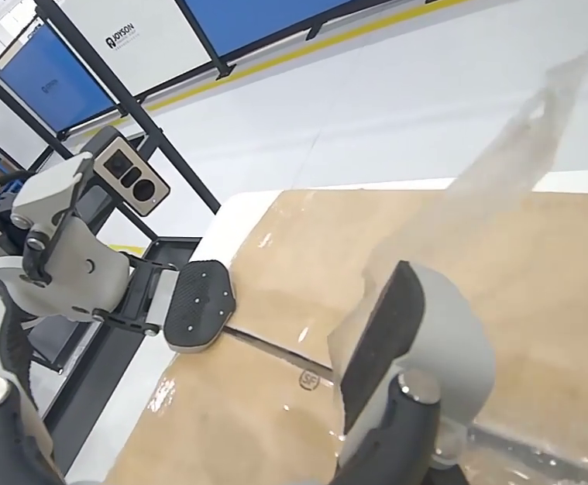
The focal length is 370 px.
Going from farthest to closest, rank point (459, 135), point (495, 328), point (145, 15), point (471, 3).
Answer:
point (145, 15) → point (471, 3) → point (459, 135) → point (495, 328)

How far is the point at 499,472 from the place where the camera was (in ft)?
0.45

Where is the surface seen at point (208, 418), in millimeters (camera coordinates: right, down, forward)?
(-46, 97, 192)

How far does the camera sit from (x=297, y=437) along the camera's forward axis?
17.0 centimetres

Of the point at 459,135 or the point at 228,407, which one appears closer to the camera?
the point at 228,407

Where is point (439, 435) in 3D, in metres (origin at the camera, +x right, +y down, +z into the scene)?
(0.031, 0.043, 0.086)

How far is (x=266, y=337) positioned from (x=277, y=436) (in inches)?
2.05

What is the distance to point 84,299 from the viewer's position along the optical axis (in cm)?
19.8

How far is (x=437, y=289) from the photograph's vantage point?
9.4 cm

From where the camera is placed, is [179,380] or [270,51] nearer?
[179,380]

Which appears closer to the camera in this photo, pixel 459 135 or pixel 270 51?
pixel 459 135

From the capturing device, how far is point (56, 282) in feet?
0.60

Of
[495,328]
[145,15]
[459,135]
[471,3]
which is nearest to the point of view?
[495,328]

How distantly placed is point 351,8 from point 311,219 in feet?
7.53

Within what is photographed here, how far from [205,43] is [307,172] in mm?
1576

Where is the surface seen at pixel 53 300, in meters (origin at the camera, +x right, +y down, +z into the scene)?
(-0.137, 0.036, 0.189)

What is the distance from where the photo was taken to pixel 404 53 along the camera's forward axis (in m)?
1.84

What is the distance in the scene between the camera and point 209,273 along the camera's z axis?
23.2 centimetres

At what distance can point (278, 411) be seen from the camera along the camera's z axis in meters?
0.18

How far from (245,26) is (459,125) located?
1648 millimetres

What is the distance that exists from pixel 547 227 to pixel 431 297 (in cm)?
12.6

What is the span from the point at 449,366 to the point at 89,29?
3.38m

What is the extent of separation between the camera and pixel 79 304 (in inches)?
7.76
